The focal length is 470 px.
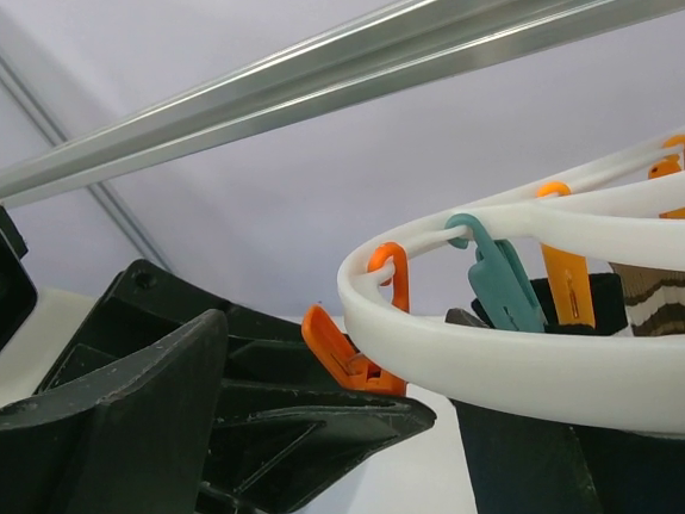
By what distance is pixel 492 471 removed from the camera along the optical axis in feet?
0.343

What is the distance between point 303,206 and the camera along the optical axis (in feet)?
2.342

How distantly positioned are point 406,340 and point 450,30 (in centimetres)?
12.9

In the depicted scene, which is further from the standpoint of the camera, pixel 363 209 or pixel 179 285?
pixel 363 209

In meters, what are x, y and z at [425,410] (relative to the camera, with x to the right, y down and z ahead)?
(0.028, 0.052, 0.156)

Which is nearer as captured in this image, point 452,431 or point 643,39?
point 643,39

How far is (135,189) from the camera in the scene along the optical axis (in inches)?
33.52

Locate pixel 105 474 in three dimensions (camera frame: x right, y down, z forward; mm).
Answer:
(-38, 34, 73)

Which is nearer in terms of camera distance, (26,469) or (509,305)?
(26,469)

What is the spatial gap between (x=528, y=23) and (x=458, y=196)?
441mm

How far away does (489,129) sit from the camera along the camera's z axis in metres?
0.523

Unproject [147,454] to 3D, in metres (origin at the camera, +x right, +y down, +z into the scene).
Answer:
(-0.037, 0.038, 0.089)

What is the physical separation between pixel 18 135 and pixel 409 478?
81.0 centimetres

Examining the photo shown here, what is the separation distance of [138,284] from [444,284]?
58.1cm

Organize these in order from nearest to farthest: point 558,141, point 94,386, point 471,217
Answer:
point 94,386
point 471,217
point 558,141

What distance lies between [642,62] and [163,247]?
838 millimetres

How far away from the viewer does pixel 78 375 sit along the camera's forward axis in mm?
157

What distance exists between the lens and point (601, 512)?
6.3 centimetres

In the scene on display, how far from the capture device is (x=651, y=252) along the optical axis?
11.7cm

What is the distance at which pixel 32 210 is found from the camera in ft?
2.586

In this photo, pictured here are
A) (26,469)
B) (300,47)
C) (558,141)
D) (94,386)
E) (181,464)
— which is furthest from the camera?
(558,141)

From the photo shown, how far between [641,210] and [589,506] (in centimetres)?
12.6

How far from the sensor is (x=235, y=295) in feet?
3.134
